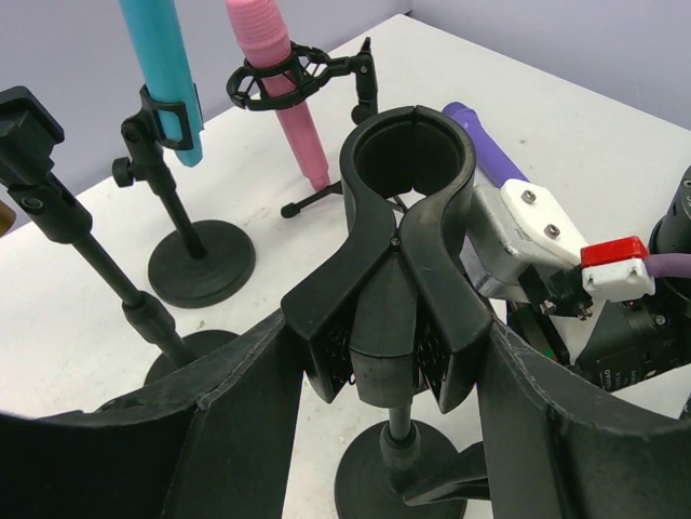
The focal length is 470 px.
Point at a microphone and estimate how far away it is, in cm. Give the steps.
Pixel: (166, 40)
Edges: (145, 86), (190, 73)
Apparent size = √((190 - 145)² + (86 - 73)²) = 47 px
Physical size ≈ 3.3 cm
Depth = focal length · physical size / apparent size = 470 · 3.3 / 47 = 33.0 cm
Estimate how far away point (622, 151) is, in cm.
65.1
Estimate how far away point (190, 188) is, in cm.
60.3
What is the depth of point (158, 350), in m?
0.464
